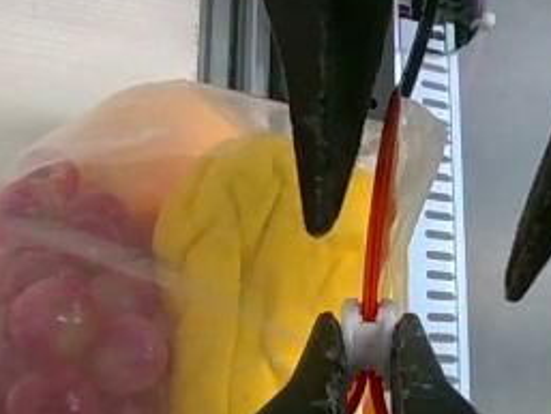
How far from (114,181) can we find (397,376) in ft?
0.39

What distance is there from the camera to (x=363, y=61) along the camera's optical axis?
0.423 ft

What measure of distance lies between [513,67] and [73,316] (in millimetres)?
399

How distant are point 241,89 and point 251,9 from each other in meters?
0.05

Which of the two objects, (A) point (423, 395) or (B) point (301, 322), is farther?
(B) point (301, 322)

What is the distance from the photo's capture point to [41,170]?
0.22m

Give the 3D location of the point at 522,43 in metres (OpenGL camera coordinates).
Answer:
(0.159, 0.106, -0.524)

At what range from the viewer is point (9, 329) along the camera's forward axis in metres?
0.18

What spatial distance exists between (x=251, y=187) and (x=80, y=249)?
4.2 cm

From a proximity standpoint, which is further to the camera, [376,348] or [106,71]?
[106,71]

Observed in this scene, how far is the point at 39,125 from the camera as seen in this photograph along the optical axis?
38.4cm

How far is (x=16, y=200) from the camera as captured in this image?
0.699 ft

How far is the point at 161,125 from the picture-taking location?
0.23 meters

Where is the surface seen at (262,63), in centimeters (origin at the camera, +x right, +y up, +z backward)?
(-0.6, 7.5, -44.0)

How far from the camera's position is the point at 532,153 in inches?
19.82

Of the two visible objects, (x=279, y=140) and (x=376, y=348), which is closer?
(x=376, y=348)

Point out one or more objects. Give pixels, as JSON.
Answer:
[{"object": "zipper", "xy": [386, 164]}]

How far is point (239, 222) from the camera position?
19.3 centimetres
